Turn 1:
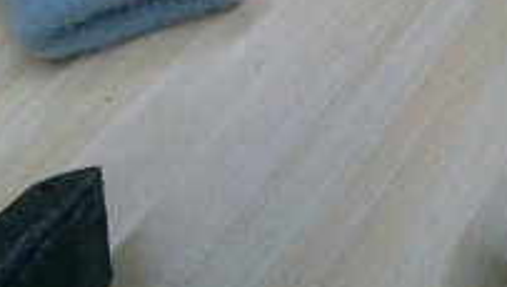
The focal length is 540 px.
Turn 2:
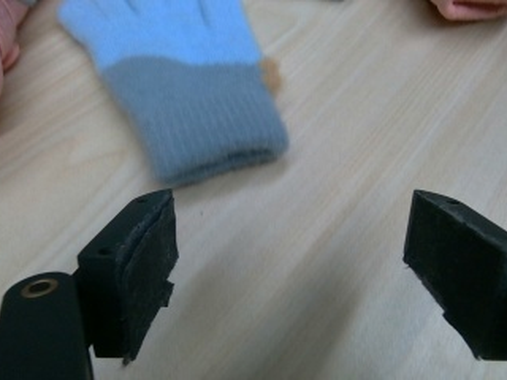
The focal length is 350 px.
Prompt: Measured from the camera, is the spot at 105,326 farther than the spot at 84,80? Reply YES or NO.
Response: NO

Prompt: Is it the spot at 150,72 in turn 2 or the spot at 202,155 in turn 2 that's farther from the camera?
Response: spot at 150,72 in turn 2

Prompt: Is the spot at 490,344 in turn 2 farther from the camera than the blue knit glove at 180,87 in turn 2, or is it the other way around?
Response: blue knit glove at 180,87 in turn 2

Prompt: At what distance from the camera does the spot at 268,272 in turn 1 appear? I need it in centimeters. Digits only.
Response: 10.3

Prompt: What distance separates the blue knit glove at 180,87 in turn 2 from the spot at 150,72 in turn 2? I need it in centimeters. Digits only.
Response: 1.8

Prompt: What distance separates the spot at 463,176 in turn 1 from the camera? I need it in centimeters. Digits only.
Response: 11.2

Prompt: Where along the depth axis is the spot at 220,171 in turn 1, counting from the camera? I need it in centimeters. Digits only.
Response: 11.4

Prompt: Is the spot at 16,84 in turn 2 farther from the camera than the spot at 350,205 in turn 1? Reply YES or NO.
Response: YES

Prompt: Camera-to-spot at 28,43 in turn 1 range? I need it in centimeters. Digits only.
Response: 12.1

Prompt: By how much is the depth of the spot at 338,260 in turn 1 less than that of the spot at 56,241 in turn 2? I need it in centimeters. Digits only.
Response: 2.4

